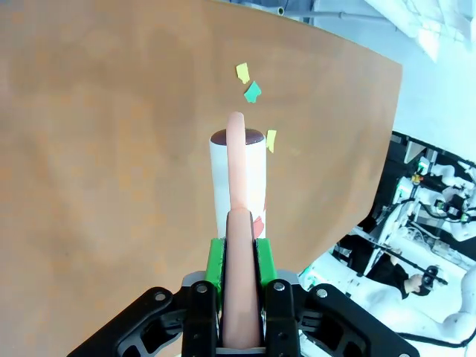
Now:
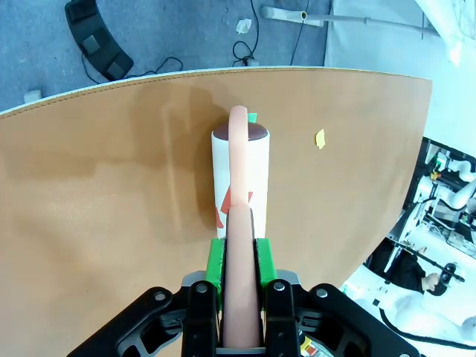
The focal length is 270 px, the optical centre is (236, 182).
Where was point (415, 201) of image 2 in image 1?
[394, 202]
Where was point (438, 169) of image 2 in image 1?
[420, 173]
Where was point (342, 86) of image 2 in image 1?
[269, 27]
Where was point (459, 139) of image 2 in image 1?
[438, 135]
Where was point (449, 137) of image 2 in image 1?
[428, 133]
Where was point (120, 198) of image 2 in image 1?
[31, 82]
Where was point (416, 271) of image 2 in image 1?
[398, 273]
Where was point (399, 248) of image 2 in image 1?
[379, 250]
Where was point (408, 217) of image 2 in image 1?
[388, 219]
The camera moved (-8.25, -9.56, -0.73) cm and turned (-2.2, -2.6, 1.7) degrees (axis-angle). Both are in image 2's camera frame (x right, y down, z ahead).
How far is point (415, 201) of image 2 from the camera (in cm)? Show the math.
Same point in image 1: (394, 202)
Lens distortion: too large to triangulate
Depth ≈ 164.9 cm
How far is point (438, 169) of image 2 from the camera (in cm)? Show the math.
Same point in image 1: (420, 173)
Lens distortion: too large to triangulate
Depth ≈ 201.7 cm
